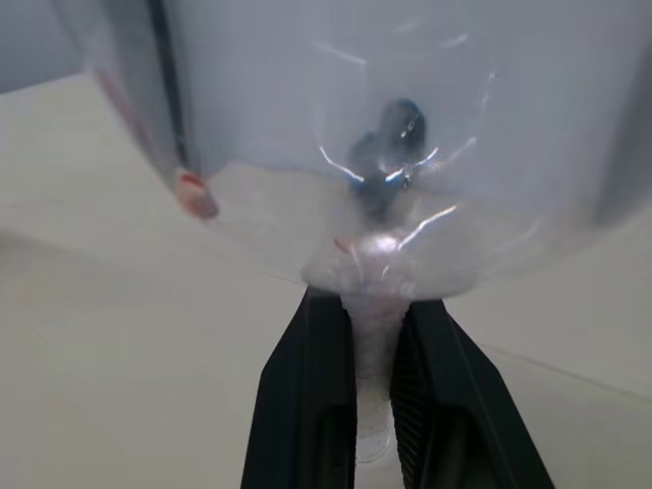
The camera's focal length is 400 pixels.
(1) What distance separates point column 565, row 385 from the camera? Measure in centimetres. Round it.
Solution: 17 cm
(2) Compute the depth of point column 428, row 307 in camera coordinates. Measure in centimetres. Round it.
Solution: 7 cm
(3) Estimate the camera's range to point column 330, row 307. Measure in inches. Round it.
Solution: 3 in
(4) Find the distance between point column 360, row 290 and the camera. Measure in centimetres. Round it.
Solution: 7 cm
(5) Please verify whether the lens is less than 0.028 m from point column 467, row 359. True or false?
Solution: false
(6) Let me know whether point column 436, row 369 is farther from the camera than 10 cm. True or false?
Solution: false
